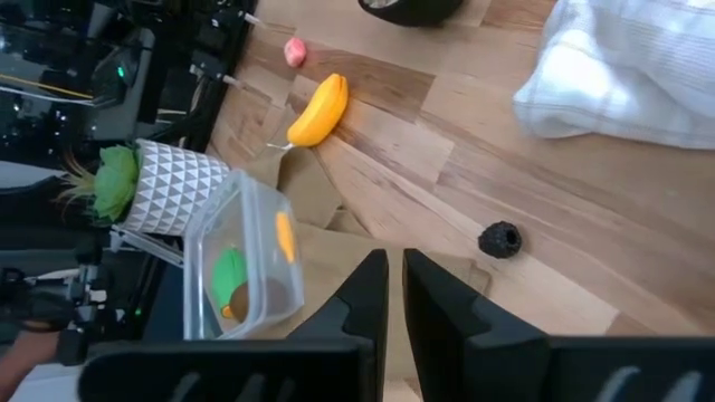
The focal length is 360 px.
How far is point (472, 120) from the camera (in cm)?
27.2
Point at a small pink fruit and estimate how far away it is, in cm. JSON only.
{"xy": [294, 49], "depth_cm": 45.1}
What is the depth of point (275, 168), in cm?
42.1
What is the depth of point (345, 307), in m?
0.069
